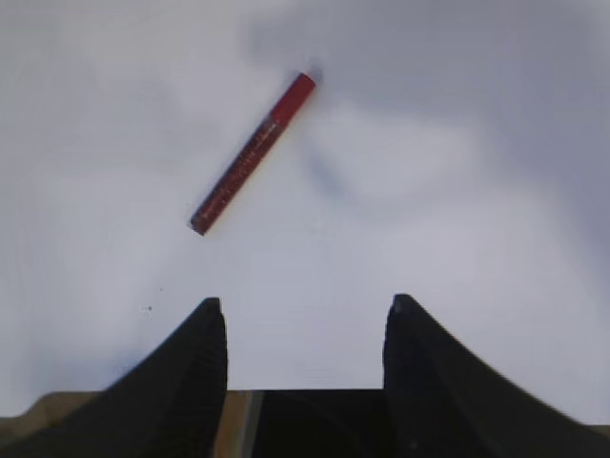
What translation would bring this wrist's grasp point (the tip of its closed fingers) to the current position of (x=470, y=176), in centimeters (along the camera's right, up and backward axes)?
(9.7, 4.6, -15.6)

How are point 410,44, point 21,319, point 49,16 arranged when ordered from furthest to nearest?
point 21,319 → point 49,16 → point 410,44

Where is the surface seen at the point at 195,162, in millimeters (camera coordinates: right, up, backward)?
(-77, 33, -326)

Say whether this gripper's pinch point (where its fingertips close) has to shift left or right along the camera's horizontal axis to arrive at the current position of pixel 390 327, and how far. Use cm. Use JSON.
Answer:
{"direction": "right", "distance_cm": 2.1}

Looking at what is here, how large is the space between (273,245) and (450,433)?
0.831 feet

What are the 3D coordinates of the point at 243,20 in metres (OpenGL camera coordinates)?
(-0.040, 0.119, -0.295)

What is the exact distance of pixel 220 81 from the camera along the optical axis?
12.12 inches

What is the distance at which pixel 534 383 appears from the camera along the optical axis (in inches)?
11.53

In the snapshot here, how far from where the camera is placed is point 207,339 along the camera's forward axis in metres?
0.098

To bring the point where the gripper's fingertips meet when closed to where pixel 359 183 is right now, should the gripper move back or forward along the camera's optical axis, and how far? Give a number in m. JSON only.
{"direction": "forward", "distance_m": 0.176}

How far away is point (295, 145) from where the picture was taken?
0.994 feet

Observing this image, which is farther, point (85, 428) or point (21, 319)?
point (21, 319)

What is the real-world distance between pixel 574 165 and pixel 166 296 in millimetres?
287

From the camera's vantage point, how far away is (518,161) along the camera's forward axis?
10.57 inches

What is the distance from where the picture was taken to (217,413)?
109 mm

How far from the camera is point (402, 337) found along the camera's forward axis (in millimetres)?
101

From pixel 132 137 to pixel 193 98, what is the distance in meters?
0.057

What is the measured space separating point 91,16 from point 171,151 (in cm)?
10.5

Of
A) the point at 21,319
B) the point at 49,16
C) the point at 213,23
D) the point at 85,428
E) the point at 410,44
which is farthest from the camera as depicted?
the point at 21,319

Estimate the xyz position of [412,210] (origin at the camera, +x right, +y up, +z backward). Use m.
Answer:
(0.065, 0.000, -0.291)

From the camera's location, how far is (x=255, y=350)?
0.345m

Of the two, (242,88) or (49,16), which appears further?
(49,16)

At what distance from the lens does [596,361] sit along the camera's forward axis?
0.280m

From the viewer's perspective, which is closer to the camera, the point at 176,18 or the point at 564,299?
the point at 564,299

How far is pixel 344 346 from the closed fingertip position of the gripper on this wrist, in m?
0.216

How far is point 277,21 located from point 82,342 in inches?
11.75

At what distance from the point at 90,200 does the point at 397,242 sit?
23.2cm
